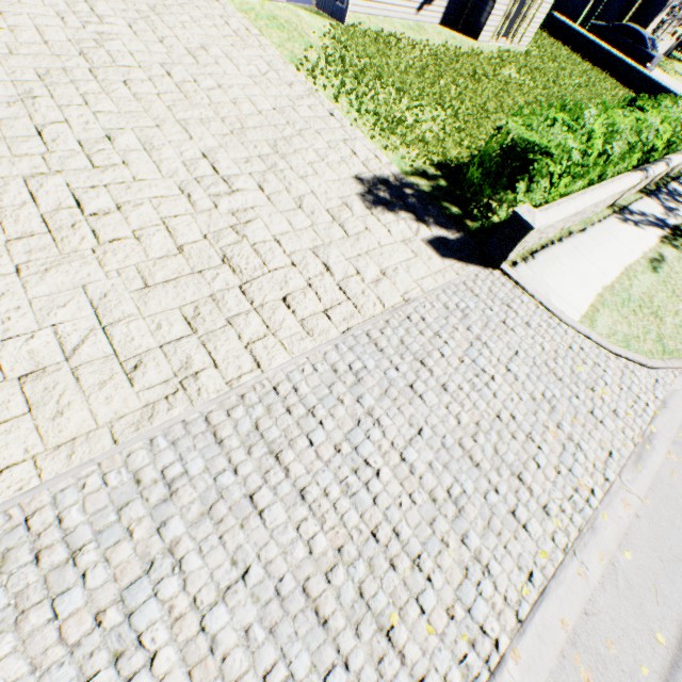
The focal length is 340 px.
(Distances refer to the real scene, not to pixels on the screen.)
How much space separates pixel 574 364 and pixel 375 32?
11.7m

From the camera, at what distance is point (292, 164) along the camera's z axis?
229 inches

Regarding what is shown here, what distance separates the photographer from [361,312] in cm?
452

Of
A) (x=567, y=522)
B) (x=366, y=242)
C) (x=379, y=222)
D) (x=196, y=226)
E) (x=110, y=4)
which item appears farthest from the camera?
(x=110, y=4)

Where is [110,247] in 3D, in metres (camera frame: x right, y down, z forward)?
(-2.67, -1.08, 3.95)

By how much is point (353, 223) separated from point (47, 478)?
4775mm

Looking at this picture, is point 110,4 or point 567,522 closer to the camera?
point 567,522

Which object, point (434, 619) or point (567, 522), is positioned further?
point (567, 522)

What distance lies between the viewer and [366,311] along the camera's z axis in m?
4.55

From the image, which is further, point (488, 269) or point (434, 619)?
point (488, 269)

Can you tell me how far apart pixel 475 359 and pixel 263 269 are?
3.06 meters

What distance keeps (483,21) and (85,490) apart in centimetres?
1907

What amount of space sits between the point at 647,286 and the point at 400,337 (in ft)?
19.9

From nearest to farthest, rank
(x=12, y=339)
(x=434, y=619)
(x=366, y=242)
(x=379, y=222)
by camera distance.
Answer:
(x=434, y=619)
(x=12, y=339)
(x=366, y=242)
(x=379, y=222)

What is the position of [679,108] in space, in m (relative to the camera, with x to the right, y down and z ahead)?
(9.27, -6.38, 9.34)

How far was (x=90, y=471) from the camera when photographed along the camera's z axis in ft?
9.14

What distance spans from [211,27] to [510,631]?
11.6 meters

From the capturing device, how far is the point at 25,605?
228 cm

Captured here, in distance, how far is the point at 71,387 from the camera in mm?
3076

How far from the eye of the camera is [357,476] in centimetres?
332

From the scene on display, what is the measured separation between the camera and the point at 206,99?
612cm

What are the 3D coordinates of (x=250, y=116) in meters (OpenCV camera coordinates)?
(-1.65, -4.11, 6.24)

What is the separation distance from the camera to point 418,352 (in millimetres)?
4398
